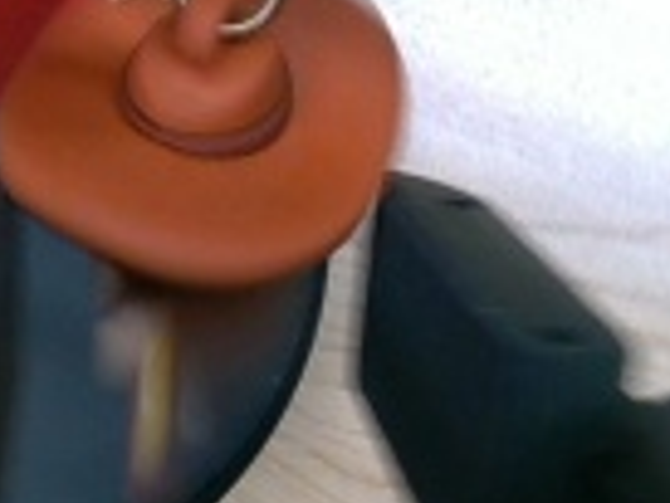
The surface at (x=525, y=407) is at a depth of 0.078 m.
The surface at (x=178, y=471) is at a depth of 0.224 m.
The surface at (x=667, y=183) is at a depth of 0.240 m.
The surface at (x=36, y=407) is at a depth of 0.225 m.
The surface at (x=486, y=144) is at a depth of 0.238 m.
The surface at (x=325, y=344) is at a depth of 0.234 m.
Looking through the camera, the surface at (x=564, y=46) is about 0.240 m away.
